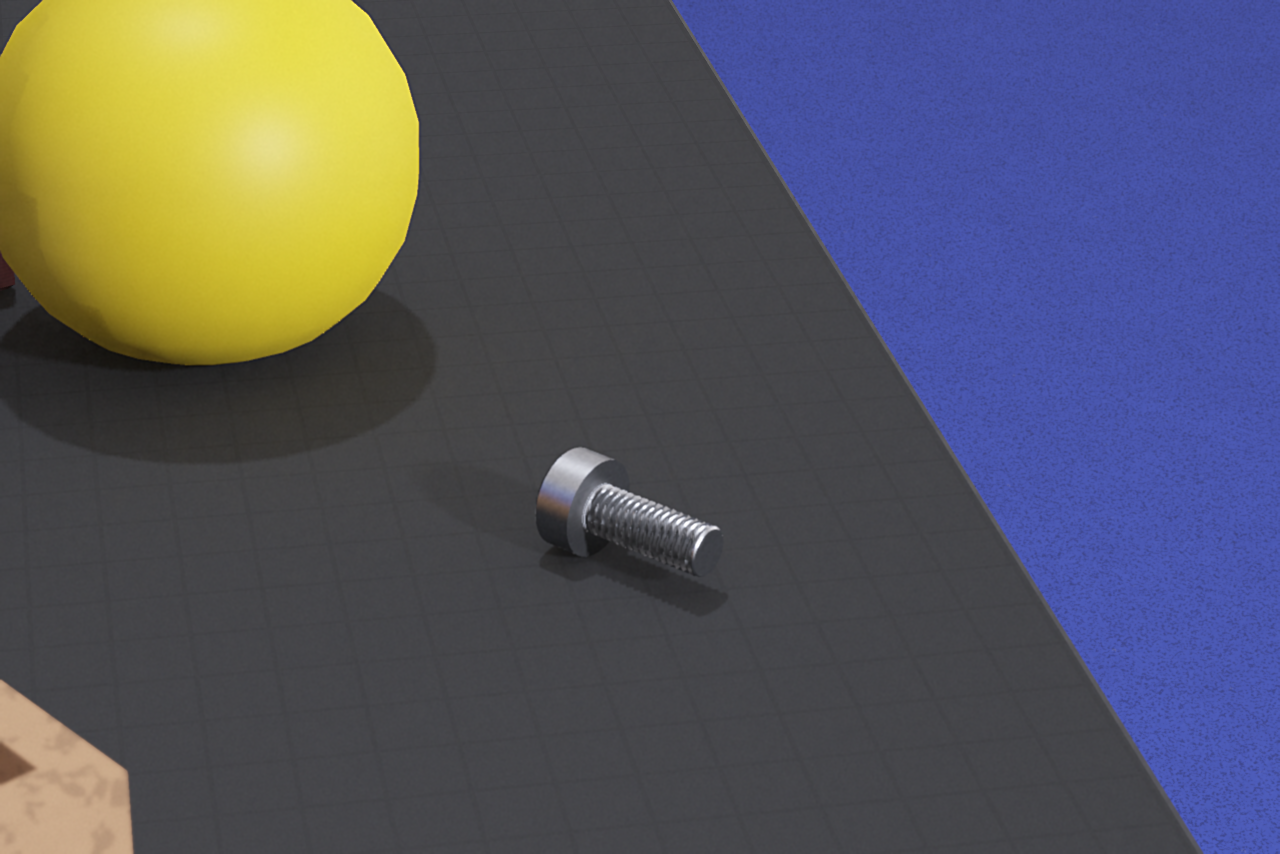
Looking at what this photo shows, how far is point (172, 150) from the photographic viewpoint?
17.80 inches

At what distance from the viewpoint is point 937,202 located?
282.7 centimetres

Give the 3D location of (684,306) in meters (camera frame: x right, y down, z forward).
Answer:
(0.008, -0.021, 0.519)

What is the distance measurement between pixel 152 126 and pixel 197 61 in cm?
1.2

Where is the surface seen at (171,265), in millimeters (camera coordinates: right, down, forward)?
(-72, -25, 458)

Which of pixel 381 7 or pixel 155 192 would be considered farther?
pixel 381 7

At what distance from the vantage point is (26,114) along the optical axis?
46.1cm

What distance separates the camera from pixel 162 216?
17.88 inches

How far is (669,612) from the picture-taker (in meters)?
0.43

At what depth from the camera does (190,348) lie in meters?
0.47

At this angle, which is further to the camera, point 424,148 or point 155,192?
point 424,148

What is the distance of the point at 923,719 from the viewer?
0.41 m

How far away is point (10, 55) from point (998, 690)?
0.19 metres

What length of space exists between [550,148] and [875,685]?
197 millimetres

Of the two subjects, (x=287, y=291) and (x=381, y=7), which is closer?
(x=287, y=291)

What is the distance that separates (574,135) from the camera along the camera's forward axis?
0.59 metres

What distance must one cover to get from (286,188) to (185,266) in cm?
2.0
